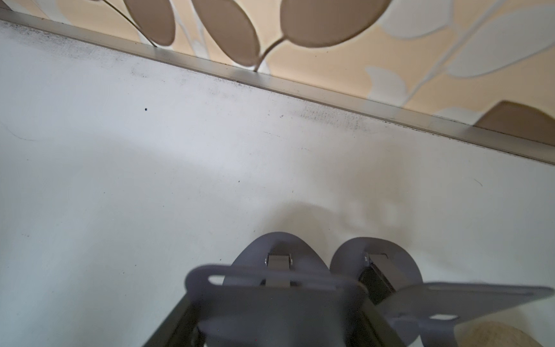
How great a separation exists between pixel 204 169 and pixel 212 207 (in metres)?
0.043

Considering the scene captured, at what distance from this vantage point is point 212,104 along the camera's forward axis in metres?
0.268

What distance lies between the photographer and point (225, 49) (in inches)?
10.45

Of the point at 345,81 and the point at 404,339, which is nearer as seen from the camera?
the point at 404,339

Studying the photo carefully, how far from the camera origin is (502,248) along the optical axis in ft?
0.674

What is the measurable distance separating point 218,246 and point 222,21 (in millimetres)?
225

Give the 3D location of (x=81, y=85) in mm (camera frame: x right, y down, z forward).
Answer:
(-266, -112, 282)

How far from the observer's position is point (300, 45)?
0.237 metres

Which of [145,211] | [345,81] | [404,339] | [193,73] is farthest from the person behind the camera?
[193,73]

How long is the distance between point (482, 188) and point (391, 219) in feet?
0.329

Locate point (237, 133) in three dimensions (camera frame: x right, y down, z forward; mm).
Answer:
(-48, -44, 253)

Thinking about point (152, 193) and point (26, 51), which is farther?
point (26, 51)

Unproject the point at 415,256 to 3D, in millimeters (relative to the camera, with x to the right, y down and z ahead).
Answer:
(128, 72, 205)

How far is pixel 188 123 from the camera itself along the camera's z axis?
0.259 m

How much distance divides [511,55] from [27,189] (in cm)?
50.2

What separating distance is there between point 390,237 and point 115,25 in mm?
420

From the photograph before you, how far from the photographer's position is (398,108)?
265mm

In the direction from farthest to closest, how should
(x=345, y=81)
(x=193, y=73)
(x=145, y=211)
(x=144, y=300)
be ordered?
(x=193, y=73) → (x=345, y=81) → (x=145, y=211) → (x=144, y=300)

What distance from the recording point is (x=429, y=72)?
22.6 centimetres

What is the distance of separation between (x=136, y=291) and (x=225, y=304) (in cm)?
18.6

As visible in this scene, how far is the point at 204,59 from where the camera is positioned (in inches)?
11.37

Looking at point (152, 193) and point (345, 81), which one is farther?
point (345, 81)

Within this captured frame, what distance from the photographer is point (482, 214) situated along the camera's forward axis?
21.7cm
